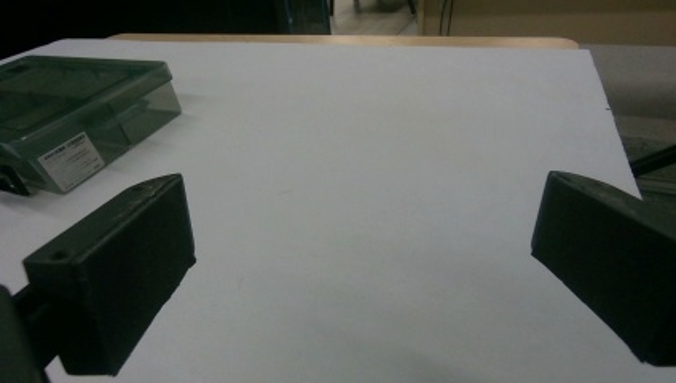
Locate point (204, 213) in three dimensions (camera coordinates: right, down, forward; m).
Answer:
(-0.080, 0.013, 0.210)

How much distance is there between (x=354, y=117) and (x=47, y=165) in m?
0.22

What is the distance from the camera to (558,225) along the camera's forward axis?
0.08m

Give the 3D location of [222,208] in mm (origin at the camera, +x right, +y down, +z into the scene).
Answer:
(-70, 10, 212)

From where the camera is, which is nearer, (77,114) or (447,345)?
(447,345)

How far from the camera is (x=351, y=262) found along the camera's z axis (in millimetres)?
168

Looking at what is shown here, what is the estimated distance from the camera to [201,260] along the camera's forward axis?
0.18 metres

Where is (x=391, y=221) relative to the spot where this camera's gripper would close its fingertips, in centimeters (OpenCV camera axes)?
(2.0, 0.9, 7.3)

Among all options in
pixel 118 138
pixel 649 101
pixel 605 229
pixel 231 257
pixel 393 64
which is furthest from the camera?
pixel 649 101

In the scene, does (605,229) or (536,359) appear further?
(536,359)

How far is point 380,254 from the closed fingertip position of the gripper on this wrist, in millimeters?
63

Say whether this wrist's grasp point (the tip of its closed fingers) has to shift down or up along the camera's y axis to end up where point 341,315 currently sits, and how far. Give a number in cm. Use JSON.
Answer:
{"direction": "down", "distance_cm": 4.6}

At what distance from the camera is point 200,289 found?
0.545ft

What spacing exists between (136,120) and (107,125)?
2.5cm

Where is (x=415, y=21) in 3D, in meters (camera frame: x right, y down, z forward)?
(0.640, -1.396, 2.843)

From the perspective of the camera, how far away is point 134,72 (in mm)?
312

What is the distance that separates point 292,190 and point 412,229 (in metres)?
0.08

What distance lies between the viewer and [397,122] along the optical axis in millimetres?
265

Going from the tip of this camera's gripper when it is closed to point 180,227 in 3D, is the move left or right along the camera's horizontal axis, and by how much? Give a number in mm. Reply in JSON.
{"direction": "left", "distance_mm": 47}

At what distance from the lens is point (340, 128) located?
269 millimetres

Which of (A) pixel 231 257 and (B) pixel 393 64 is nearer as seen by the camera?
(A) pixel 231 257

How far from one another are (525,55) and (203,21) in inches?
52.39

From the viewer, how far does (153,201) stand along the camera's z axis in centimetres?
7.5

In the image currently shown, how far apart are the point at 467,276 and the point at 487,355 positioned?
1.36 inches

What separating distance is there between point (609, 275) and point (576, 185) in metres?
0.02

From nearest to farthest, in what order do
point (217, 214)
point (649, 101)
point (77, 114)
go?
point (217, 214) → point (77, 114) → point (649, 101)

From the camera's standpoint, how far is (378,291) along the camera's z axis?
15.3 cm
